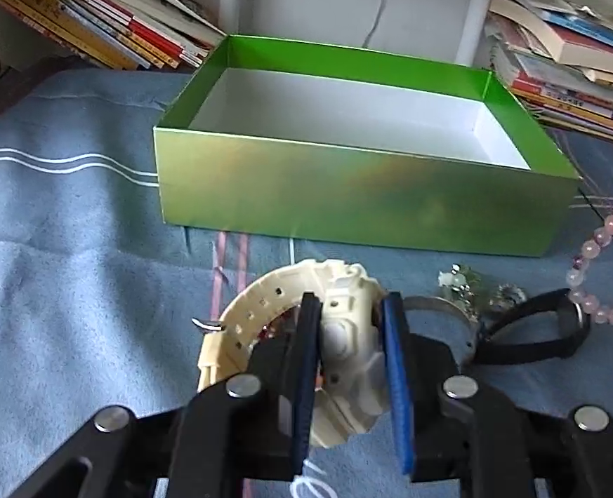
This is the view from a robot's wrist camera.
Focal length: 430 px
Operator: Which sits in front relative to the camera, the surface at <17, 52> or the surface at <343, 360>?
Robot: surface at <343, 360>
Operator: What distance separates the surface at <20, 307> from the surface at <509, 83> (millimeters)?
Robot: 555
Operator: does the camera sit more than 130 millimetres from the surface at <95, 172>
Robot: Yep
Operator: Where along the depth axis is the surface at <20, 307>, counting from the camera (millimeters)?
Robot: 213
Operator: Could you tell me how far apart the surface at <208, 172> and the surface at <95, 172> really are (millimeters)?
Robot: 118
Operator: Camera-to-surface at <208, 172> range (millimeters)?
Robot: 250
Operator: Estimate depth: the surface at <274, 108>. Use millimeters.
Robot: 401
